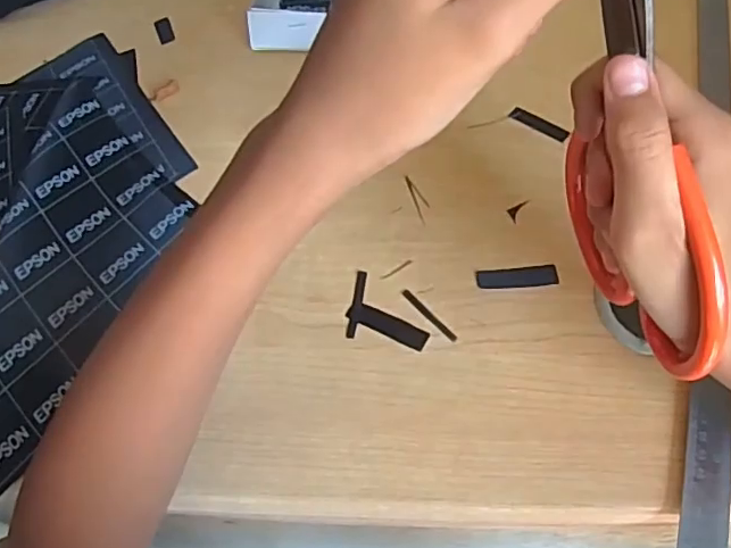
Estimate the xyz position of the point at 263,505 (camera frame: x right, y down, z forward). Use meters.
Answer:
(-0.053, 0.108, 0.323)

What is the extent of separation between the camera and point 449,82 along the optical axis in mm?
207

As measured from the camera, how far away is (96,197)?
429mm

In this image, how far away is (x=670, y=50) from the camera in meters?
0.477

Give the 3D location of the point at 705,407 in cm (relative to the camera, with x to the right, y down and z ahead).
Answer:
(16.9, 6.6, 31.6)

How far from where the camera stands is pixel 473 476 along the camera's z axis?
316 mm

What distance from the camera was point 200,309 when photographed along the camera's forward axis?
0.810 feet

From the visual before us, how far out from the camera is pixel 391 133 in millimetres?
221

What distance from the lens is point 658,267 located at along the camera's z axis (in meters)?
0.219

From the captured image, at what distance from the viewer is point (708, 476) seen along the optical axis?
30.1 centimetres

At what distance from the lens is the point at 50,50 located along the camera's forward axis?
53.6cm
